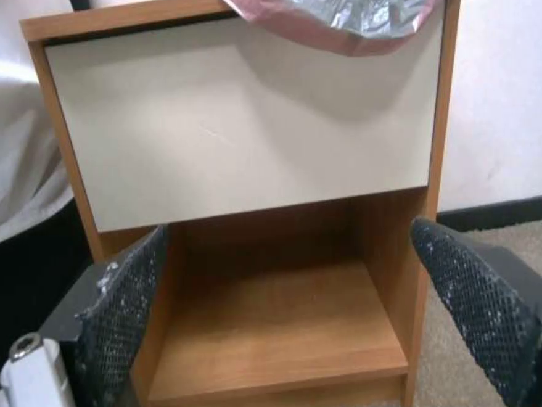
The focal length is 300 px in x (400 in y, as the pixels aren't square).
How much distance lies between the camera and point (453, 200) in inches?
28.89

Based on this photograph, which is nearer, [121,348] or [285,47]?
[121,348]

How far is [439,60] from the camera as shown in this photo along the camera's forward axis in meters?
0.297

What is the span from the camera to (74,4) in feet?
1.710

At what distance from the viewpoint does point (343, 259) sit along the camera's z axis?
61.1 cm

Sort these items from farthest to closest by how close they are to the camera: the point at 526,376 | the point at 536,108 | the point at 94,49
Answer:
the point at 536,108, the point at 94,49, the point at 526,376

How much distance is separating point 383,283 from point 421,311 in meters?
0.103

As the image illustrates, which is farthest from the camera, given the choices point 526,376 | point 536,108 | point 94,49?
point 536,108

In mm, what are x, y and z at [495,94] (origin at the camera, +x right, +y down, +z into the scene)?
(482, -175, 648)

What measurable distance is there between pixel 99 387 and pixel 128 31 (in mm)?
266

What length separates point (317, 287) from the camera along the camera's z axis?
1.851 feet

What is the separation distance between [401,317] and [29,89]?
0.533m

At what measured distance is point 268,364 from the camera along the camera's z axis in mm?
457

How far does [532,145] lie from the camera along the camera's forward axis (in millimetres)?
691

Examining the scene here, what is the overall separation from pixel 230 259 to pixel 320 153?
38.0 cm

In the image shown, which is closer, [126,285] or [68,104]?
[126,285]

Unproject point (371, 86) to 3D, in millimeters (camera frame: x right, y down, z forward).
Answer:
(101, -88, 304)

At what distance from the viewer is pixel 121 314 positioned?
87 mm

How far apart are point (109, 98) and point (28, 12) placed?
0.177 metres

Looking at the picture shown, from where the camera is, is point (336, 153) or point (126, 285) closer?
point (126, 285)

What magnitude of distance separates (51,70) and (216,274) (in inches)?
16.08

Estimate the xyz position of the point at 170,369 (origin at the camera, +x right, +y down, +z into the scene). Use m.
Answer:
(-0.156, 0.194, 0.464)

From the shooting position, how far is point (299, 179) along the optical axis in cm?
33.2
